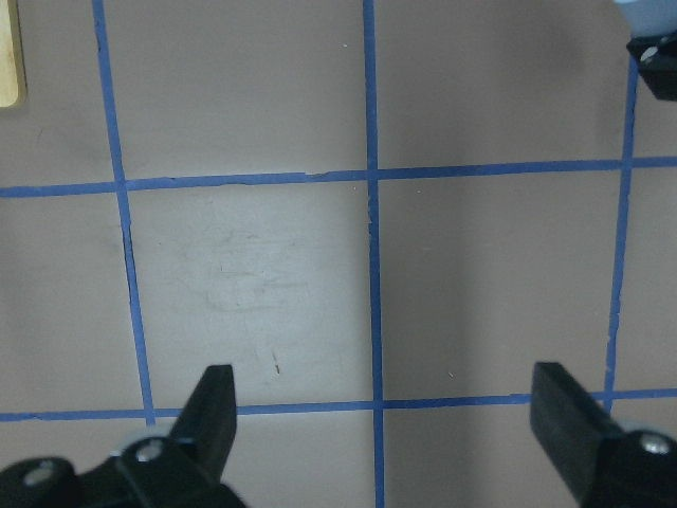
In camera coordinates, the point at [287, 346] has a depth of 50 centimetres.
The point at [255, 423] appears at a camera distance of 52 centimetres.
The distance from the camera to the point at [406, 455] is 53 centimetres.
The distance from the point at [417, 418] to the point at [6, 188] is 46 centimetres.
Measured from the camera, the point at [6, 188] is 47 centimetres away.
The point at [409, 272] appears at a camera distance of 48 centimetres.
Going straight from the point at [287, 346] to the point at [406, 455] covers 18 centimetres.
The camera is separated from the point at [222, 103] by 45 centimetres.
